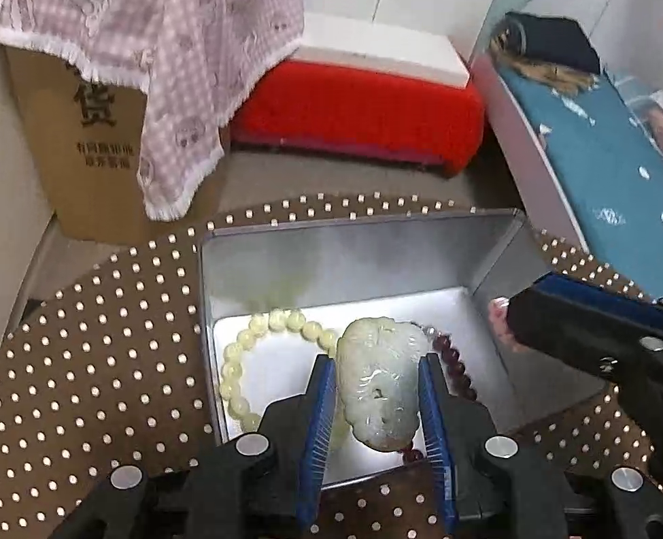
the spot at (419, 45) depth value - 1.181 m.
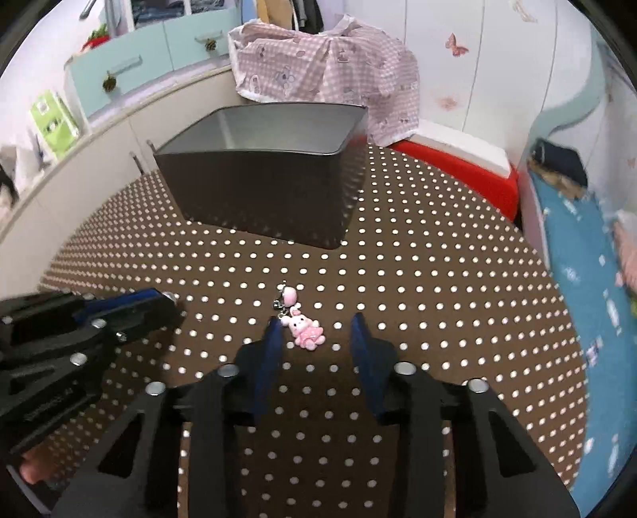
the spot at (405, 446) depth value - 0.045 m.
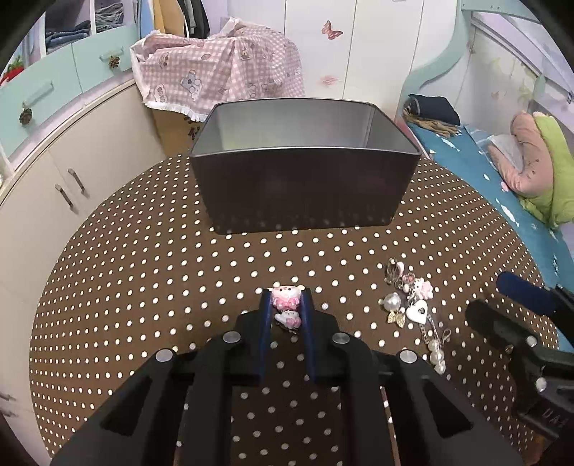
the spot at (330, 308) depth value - 0.129 m.
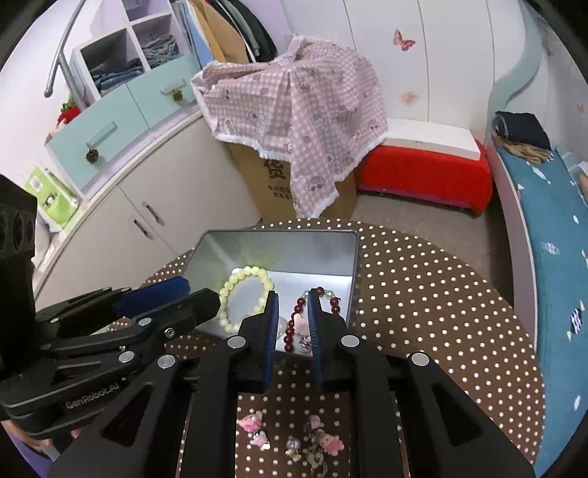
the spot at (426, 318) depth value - 0.164 m.
